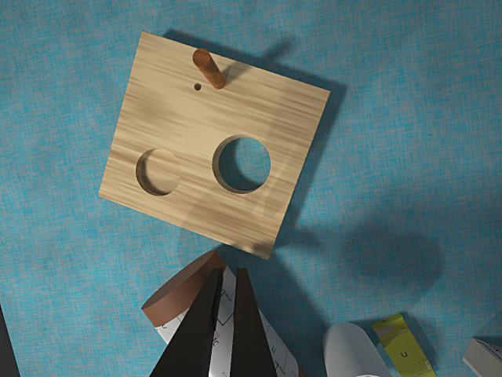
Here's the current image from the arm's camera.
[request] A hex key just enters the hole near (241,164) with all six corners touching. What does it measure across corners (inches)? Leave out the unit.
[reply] 2
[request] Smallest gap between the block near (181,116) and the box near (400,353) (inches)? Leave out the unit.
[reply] 4
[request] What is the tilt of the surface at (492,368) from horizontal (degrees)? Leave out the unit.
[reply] 90
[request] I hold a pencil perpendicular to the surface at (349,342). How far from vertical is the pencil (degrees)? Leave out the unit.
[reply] 88
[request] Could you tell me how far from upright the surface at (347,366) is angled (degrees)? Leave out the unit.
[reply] 1
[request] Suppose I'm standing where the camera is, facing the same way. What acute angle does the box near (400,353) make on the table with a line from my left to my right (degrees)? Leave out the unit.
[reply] 59
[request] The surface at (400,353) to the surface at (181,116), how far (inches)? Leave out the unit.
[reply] 10
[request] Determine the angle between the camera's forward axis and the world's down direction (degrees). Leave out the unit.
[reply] 8
